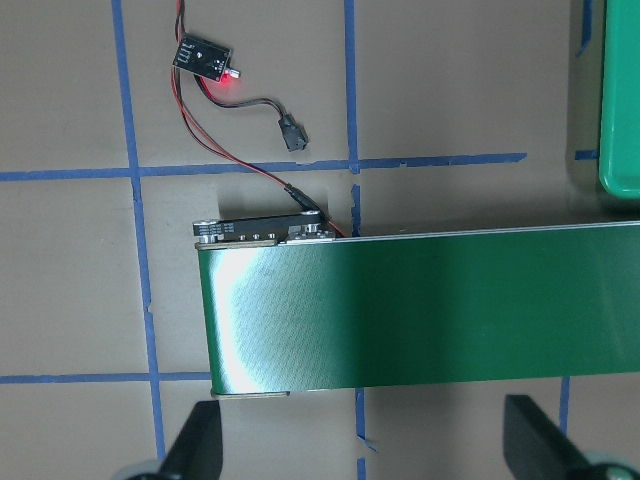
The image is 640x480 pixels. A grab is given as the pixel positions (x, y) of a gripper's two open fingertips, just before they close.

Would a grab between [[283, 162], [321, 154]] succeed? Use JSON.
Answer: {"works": false, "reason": "misses"}

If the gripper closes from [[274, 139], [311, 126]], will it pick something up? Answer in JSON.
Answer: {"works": true}

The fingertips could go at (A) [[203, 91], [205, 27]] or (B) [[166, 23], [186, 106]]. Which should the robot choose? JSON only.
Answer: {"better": "A", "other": "slips"}

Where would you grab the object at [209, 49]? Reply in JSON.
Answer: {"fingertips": [[202, 89], [219, 35]]}

